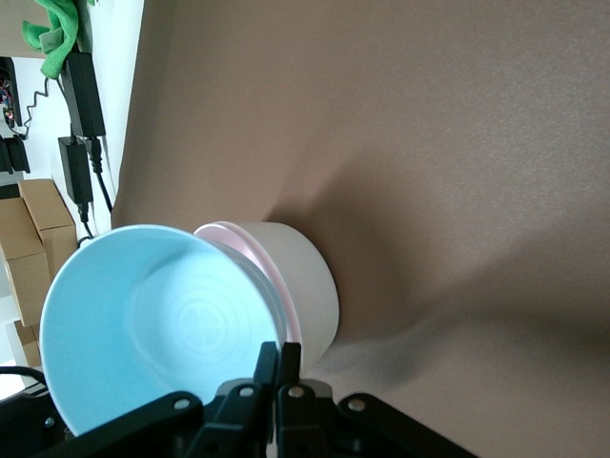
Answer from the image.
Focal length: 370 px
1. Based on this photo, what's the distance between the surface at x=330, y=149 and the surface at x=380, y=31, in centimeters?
Approximately 6.7 centimeters.
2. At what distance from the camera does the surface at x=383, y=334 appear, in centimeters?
The surface at x=383, y=334 sits about 22.0 centimeters away.
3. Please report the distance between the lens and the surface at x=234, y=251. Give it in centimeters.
It's 18.1 centimeters away.
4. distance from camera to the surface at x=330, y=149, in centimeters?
Its depth is about 21.7 centimeters.
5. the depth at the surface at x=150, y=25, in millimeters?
Its depth is about 340 millimeters.
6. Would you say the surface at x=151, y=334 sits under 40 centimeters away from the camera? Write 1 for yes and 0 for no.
1
